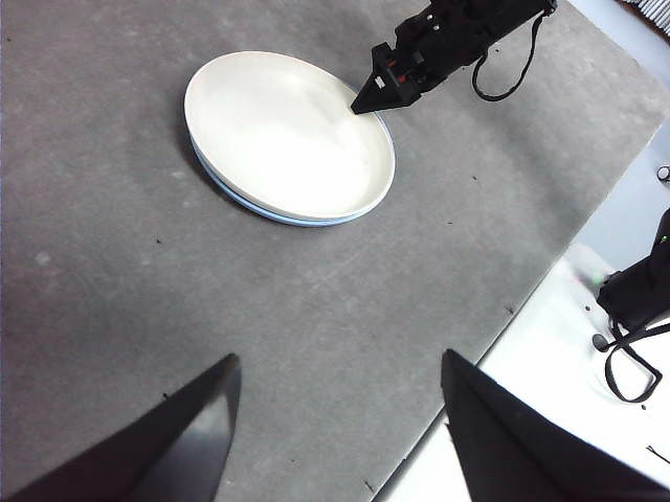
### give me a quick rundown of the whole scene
A dark grey, speckled work surface has white oval dishware with a blue-edged piece beneath it near the top. A black gripper-like device with a cable reaches in from the upper right and meets the dish's rim. Past the surface's edge on the right is a pale area with another black device and cables, and two blurry dark fingers show at the bottom.

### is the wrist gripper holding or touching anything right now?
No, nothing between the fingers

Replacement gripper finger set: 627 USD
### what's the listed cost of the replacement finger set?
The replacement gripper finger set costs 627 USD.

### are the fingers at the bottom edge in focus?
No, they're blurry

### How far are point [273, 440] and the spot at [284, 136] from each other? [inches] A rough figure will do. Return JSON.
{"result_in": 11}

